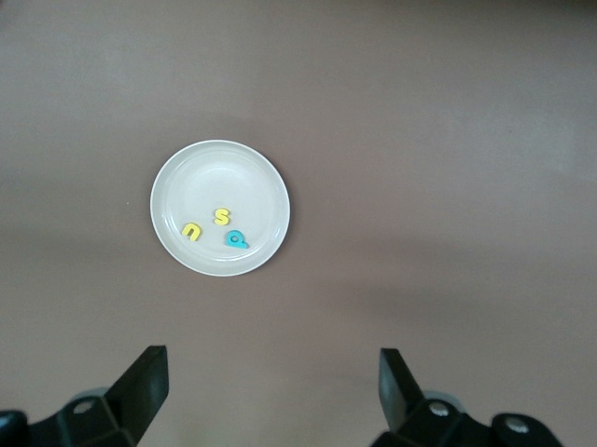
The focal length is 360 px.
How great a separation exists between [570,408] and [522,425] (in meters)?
0.720

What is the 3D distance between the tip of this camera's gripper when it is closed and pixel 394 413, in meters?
0.059

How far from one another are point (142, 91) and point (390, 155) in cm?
36.3

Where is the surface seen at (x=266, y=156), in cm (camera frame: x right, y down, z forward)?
(-5.0, -9.9, 52.4)

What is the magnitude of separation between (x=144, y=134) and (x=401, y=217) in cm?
39.6

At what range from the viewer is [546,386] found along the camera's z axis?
61.3 centimetres

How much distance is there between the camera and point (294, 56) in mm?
495

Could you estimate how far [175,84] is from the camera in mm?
500

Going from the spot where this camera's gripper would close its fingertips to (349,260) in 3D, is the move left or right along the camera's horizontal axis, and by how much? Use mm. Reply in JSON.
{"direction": "right", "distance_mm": 86}

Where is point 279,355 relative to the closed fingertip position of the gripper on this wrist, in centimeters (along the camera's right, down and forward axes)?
(-2.5, 15.5, 43.0)

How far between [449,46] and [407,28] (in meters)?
0.064

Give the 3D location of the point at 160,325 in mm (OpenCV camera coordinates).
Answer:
(-226, 162, 579)

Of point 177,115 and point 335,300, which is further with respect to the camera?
point 335,300

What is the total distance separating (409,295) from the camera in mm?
573

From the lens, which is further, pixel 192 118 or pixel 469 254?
pixel 469 254

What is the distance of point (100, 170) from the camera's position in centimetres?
52.4

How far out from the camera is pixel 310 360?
0.596 metres

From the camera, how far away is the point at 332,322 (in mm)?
582

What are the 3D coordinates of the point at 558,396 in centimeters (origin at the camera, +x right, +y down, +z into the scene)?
(44.4, 29.6, 61.7)

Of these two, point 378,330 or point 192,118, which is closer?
point 192,118

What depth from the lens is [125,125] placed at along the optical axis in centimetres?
51.1

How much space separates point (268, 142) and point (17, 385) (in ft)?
1.906

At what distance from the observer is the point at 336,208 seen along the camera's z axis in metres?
0.542

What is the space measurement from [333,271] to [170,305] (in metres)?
0.265

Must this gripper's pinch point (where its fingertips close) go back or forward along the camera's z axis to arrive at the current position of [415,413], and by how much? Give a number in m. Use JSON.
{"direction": "back", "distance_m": 0.059}
